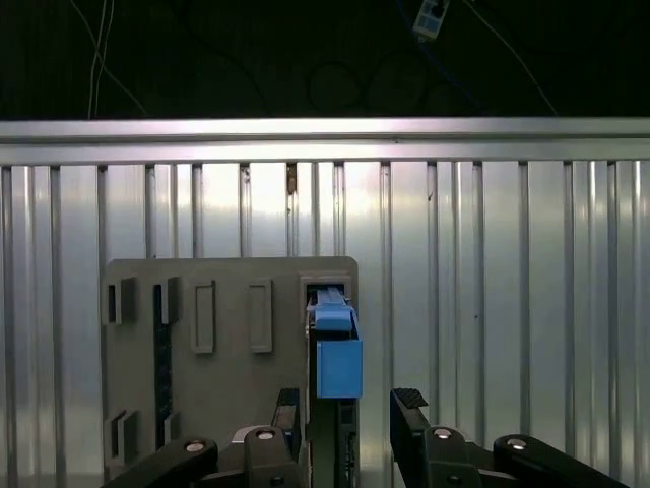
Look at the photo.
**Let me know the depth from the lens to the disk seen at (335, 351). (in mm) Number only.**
182

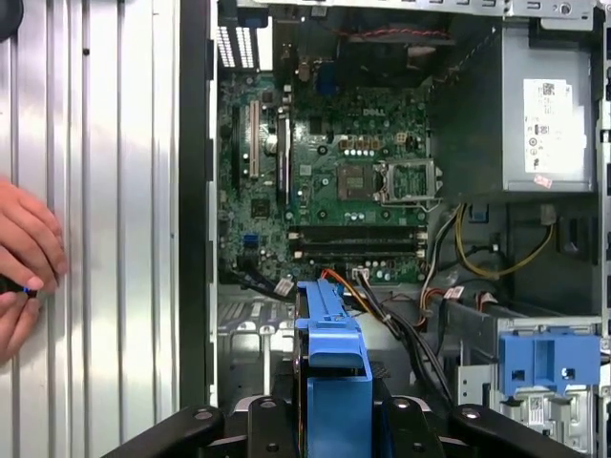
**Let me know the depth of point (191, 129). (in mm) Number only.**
276

